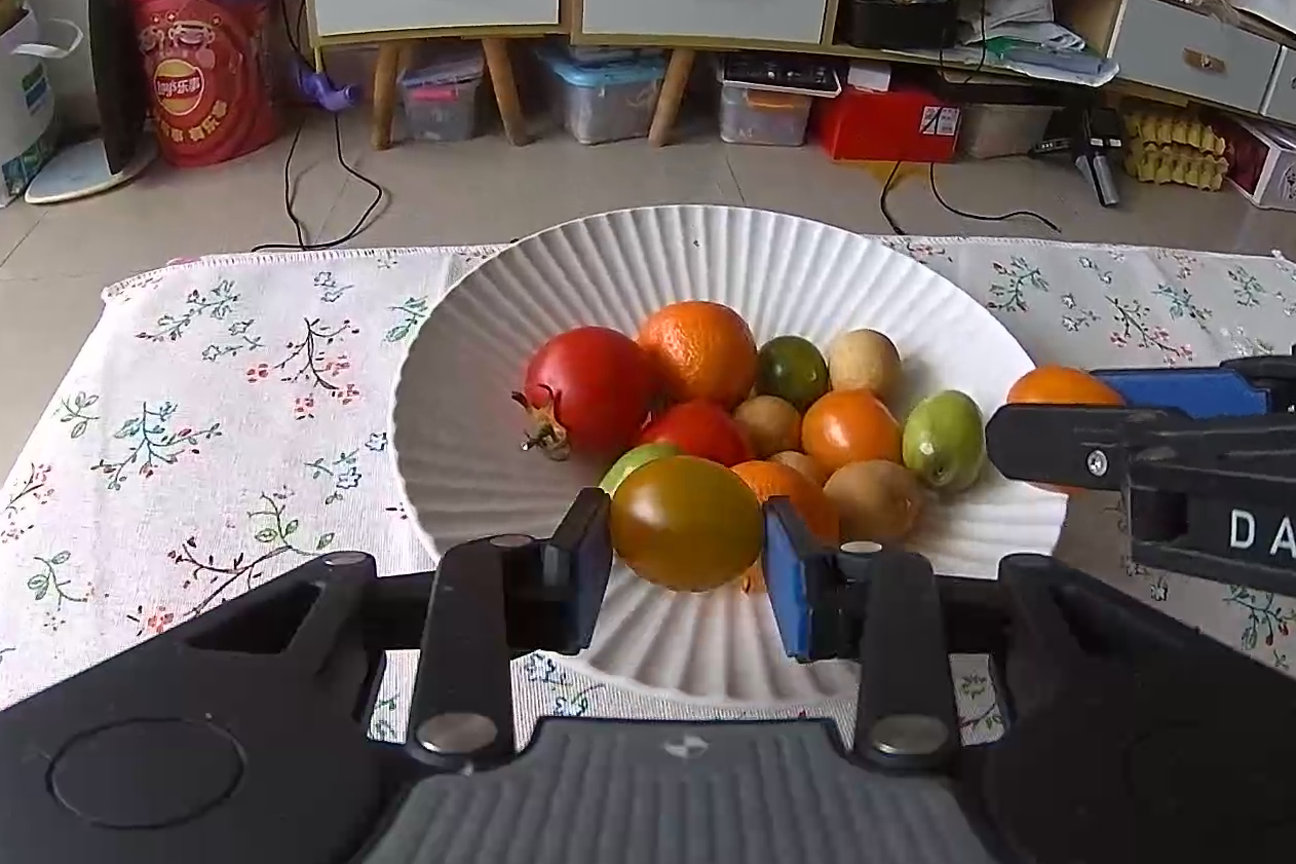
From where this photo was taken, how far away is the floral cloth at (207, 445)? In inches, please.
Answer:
Approximately 9.3 inches
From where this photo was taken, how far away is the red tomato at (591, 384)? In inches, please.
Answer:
Approximately 8.5 inches
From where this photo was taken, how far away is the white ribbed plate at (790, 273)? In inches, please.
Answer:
Approximately 11.5 inches
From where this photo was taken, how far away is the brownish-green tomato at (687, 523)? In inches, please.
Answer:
Approximately 5.4 inches
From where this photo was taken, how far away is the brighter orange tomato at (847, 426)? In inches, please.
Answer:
Approximately 8.7 inches
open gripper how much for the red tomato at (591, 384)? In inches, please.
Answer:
Approximately 1.5 inches
